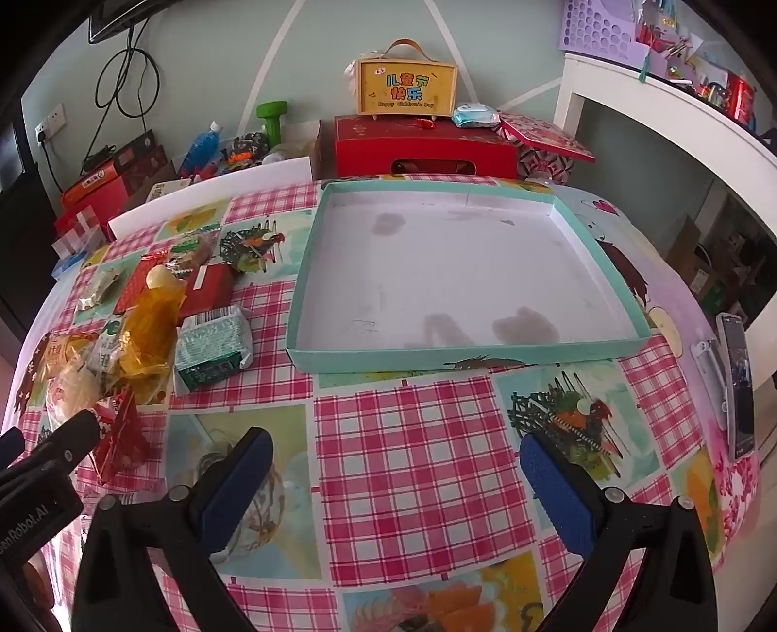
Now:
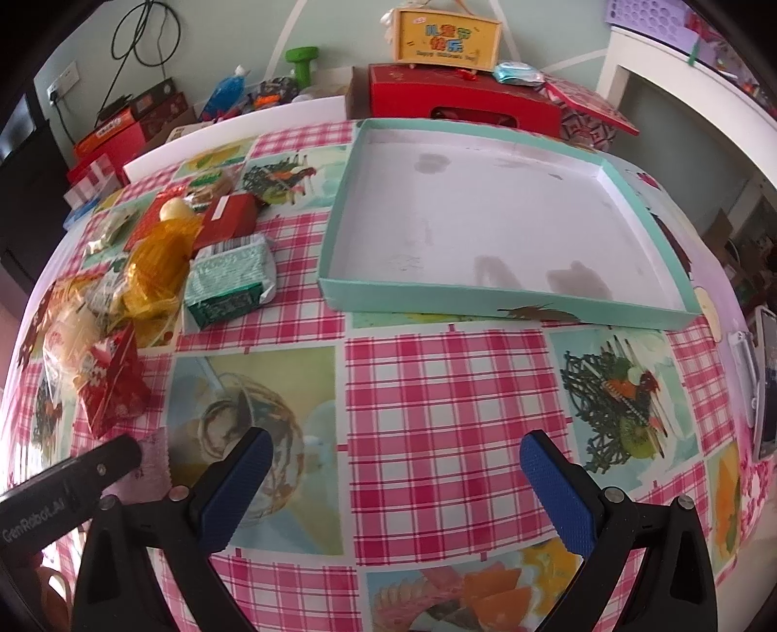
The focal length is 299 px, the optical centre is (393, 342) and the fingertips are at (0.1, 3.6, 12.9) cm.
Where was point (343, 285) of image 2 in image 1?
[307, 354]
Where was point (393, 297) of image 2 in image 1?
[349, 362]
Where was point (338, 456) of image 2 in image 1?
[312, 497]
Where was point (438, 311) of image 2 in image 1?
[391, 369]
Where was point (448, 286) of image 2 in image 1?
[397, 349]
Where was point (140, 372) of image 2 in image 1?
[140, 428]
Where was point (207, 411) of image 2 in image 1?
[200, 461]
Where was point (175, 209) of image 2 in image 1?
[160, 278]
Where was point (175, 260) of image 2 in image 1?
[163, 327]
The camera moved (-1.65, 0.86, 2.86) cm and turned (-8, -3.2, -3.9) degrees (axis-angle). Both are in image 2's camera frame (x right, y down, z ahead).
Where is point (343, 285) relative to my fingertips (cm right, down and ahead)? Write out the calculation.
In image 1: (307, 354)
Lens distortion: small
Without the rotation = (307, 354) rotated by (8, 3.2, 3.9) degrees = (325, 307)
Parallax in y = 307 − 285 = 22 px
Pixels from centre = 307 − 342 = -35 px
Depth = (focal length × move down − pixels from centre × move ahead) ÷ parallax = (299 × 0.86 − (-35) × 2.86) ÷ 22 = (257.14 − (-100.1)) ÷ 22 = 357.24 ÷ 22 = 16.2 cm
Right of the camera = (x − centre x) × depth ÷ focal length = (343 − 393) × 16.2 ÷ 299 = -2.7 cm
Down from the camera = (y − centre y) × depth ÷ focal length = (285 − 342) × 16.2 ÷ 299 = -3.1 cm
From the fingertips = (right, down, depth) − fingertips = (-2.7, -3.1, 16.2) − (0.1, 3.6, 12.9) = (-2.8, -6.7, 3.3) cm
Between the fingers? no
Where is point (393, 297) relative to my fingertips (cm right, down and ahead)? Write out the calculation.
In image 1: (349, 362)
Lens distortion: small
Without the rotation = (349, 362) rotated by (8, 3.2, 3.9) degrees = (366, 318)
Parallax in x = 366 − 393 = -27 px
Pixels from centre = 366 − 393 = -27 px
Depth = (focal length × move right − pixels from centre × move ahead) ÷ parallax = (299 × (-1.65) − (-27) × 2.86) ÷ (-27) = (-493.35 − (-77.22)) ÷ (-27) = -416.13 ÷ (-27) = 15.4 cm
Right of the camera = (x − centre x) × depth ÷ focal length = (393 − 393) × 15.4 ÷ 299 = 0.0 cm
Down from the camera = (y − centre y) × depth ÷ focal length = (297 − 342) × 15.4 ÷ 299 = -2.3 cm
From the fingertips = (right, down, depth) − fingertips = (0.0, -2.3, 15.4) − (0.1, 3.6, 12.9) = (-0.1, -5.9, 2.5) cm
Between the fingers? no
